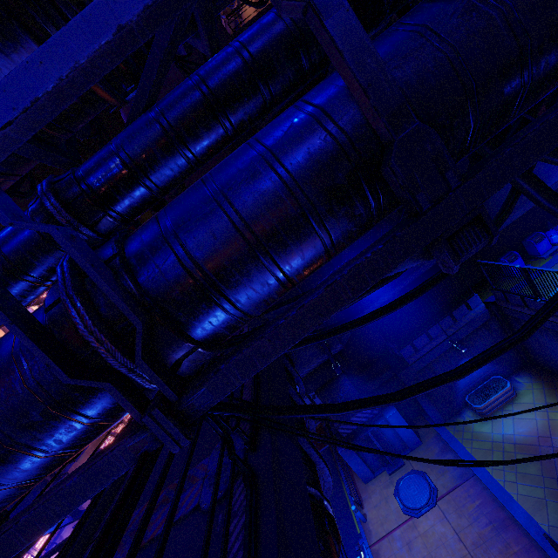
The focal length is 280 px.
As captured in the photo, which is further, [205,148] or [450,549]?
[450,549]

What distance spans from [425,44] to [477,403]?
17.9 m

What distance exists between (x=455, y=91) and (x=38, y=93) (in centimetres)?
275

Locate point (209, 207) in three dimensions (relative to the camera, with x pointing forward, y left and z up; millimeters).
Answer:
(2146, 533, 553)

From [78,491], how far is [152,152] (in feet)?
9.32

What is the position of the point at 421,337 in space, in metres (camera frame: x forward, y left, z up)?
(14.95, -7.64, -3.15)

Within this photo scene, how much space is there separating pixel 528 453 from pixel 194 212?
17.4 meters

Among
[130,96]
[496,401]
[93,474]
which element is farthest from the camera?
[496,401]

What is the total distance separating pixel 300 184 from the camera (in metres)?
2.08

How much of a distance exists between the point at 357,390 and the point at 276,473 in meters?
15.2

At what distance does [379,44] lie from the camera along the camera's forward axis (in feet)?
7.25

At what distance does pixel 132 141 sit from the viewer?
8.63 feet

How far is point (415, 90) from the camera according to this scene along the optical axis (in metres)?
2.03

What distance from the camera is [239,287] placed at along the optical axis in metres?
2.23

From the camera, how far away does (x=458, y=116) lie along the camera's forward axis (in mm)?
2137

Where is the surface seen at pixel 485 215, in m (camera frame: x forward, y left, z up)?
(1.94, -1.43, 0.44)

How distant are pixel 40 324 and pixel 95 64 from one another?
5.79ft

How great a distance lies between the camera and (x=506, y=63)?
206 centimetres

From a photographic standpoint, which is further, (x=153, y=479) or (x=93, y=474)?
(x=153, y=479)

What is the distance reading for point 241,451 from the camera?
373cm

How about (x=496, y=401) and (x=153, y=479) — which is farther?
(x=496, y=401)

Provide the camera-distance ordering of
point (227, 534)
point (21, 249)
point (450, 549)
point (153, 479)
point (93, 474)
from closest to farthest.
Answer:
point (93, 474) < point (227, 534) < point (21, 249) < point (153, 479) < point (450, 549)

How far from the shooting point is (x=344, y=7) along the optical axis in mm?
1649
